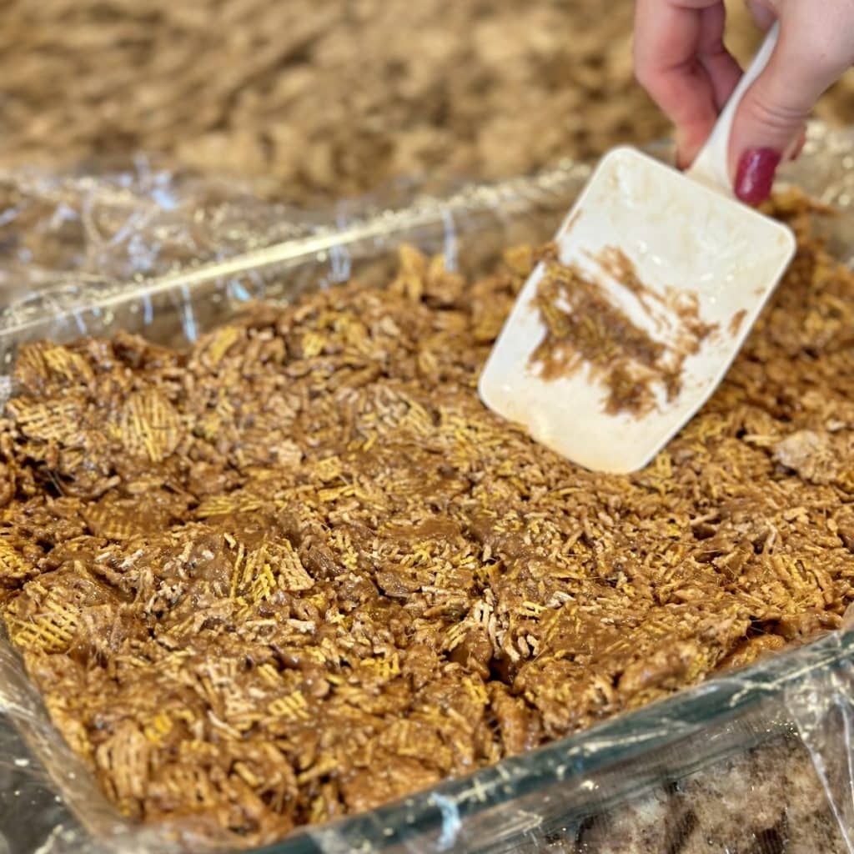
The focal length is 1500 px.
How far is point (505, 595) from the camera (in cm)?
35.7
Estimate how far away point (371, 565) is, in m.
0.364
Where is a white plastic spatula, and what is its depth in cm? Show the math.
Location: (656, 299)
Opposite edges: (555, 450), (776, 30)
Size in the image = √((776 − 555)² + (450 − 30)²) = 475 px
True size ≈ 13.0 cm
Distance from the camera = focal length × true size ÷ size in the image = 1500 × 13.0 ÷ 475 = 41.1 cm
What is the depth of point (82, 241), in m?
0.489
